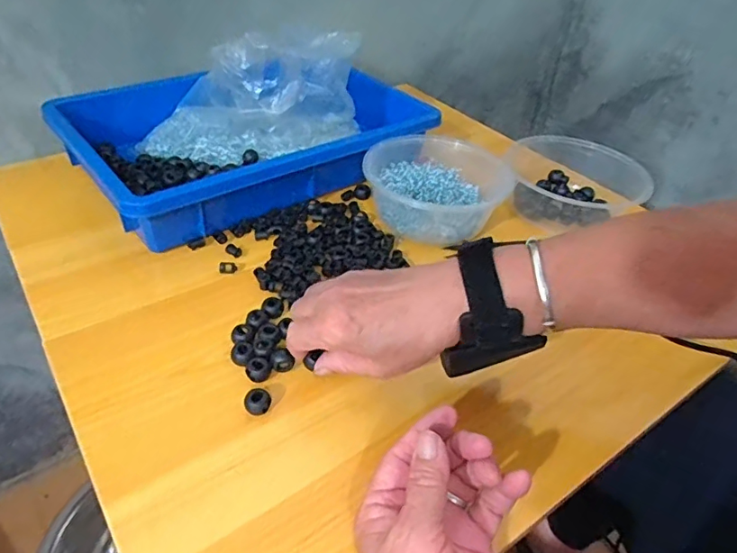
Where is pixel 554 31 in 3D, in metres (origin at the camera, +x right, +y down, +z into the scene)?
(0.345, -0.454, 0.999)

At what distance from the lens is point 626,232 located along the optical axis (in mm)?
298

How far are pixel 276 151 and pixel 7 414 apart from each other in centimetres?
56.6

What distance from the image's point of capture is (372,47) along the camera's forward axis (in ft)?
2.855

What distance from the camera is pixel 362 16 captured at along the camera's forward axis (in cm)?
78.6

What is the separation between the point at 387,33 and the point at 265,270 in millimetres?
584

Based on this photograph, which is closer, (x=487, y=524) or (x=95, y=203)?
(x=487, y=524)

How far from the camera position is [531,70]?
105.5 cm

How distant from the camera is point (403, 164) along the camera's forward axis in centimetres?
55.5

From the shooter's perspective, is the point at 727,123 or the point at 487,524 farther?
the point at 727,123

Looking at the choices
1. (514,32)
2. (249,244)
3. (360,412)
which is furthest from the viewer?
(514,32)

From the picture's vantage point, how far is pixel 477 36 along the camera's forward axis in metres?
0.981

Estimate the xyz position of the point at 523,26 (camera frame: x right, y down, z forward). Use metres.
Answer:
(0.288, -0.464, 0.998)

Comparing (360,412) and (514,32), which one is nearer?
(360,412)

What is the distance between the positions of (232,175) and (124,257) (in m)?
0.121

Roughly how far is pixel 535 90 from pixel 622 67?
6.13 inches

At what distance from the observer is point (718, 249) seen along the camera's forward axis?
281 mm

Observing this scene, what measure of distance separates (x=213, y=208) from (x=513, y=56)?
78.2cm

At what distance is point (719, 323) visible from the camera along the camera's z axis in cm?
29.7

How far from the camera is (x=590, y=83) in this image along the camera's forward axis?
104.5 cm

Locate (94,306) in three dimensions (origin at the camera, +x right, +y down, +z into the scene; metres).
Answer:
(-0.221, 0.024, 0.413)

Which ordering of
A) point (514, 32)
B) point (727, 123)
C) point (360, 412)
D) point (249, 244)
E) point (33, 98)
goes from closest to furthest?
1. point (360, 412)
2. point (249, 244)
3. point (33, 98)
4. point (727, 123)
5. point (514, 32)

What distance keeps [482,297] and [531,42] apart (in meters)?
0.883
